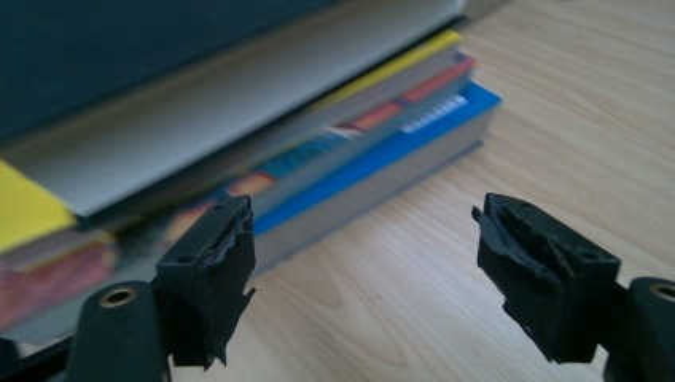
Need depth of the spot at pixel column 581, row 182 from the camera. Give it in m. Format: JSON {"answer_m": 0.207}
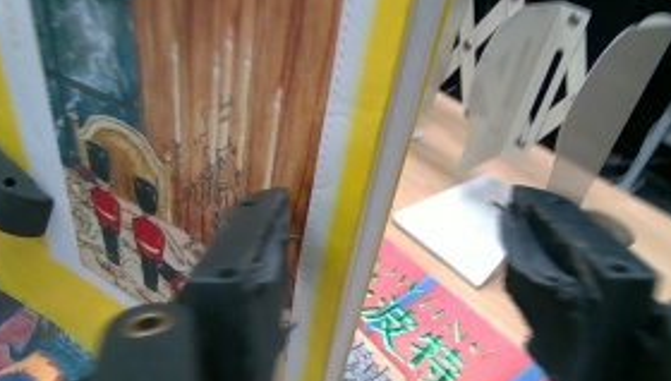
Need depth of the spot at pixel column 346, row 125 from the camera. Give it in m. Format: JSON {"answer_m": 0.102}
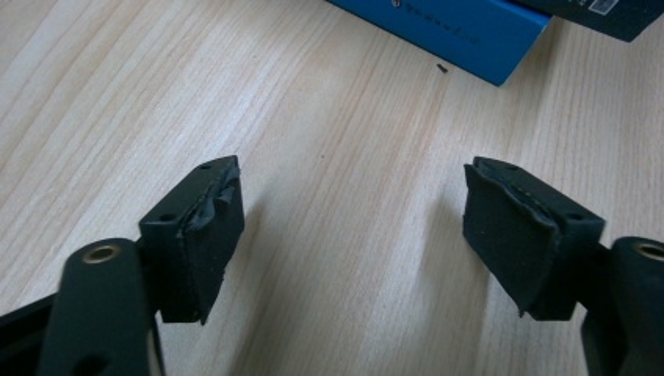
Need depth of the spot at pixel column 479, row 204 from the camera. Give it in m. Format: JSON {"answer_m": 0.087}
